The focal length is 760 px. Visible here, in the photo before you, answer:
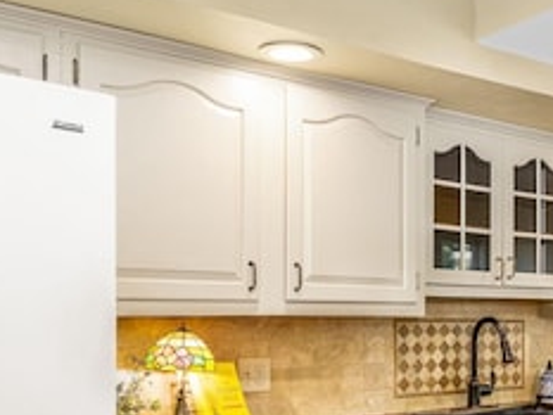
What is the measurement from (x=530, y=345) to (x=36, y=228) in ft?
8.13

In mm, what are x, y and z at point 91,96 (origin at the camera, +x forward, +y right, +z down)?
(1755, -377, -224)

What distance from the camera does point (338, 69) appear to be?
8.50 feet

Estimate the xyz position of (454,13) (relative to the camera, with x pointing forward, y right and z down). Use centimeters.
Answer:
(260, 60, -64)

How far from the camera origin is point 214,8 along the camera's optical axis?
7.14 feet

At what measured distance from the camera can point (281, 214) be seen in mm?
2517

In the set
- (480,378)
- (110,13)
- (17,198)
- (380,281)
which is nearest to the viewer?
(17,198)

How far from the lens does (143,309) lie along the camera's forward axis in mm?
2249

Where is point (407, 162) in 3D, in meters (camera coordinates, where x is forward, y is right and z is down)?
(2.79, 0.48, -0.16)

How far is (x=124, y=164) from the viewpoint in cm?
228

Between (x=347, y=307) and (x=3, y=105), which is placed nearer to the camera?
(x=3, y=105)

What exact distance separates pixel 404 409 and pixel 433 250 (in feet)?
2.21

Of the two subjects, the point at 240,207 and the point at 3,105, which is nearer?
the point at 3,105

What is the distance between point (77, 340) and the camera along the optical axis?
1.66 metres

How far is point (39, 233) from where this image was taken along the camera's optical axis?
1640mm

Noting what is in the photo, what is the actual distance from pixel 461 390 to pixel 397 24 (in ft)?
5.20

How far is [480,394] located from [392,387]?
423 mm

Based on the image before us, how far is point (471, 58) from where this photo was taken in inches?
103

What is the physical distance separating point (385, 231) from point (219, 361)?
74cm

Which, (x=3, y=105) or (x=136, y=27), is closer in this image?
(x=3, y=105)

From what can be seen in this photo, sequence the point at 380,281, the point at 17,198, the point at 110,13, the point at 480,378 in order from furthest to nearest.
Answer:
the point at 480,378 > the point at 380,281 > the point at 110,13 > the point at 17,198

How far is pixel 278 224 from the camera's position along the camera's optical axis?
8.23ft

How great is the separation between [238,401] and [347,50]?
115cm
